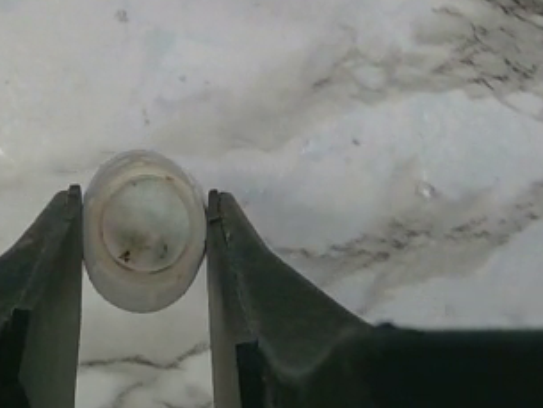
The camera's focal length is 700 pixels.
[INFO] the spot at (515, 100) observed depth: 24.5 cm
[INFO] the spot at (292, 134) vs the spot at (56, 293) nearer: the spot at (56, 293)
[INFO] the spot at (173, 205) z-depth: 13.8 cm
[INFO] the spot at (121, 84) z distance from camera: 21.7 cm
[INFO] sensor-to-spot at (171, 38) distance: 22.0 cm
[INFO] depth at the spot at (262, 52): 22.7 cm
